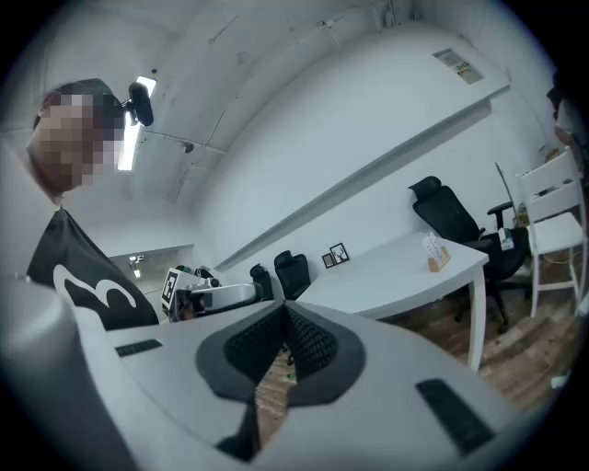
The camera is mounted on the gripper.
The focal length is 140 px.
Q1. Is the separation between the point at (320, 291) and the camera under 0.4 meters?
A1. Nope

Q2. Is the separation between the point at (298, 151) and the camera under 1 meter?
A2. Nope

Q3. Is the separation between the point at (398, 160) and the camera under 0.6 meters?
A3. Nope

